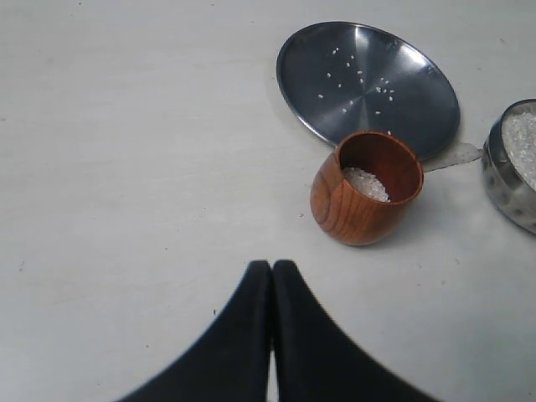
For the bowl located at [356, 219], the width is 7 centimetres.
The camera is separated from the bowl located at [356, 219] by 30 centimetres.
